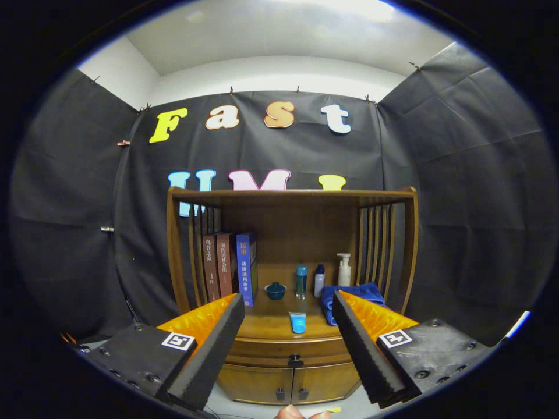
estimated depth of the smooth curved wooden drawer at column 288, row 351: 32.8 cm
camera range to the spot at pixel column 382, row 141: 115.3 cm
3D dist the spot at pixel column 381, row 270 to the spot at pixel column 382, row 141: 111.4 cm
est. distance the smooth curved wooden drawer at column 288, row 351 to the spot at pixel column 296, row 122: 133.4 cm
3D distance between the spot at pixel column 370, row 135 and the spot at pixel column 194, row 228: 129.8 cm
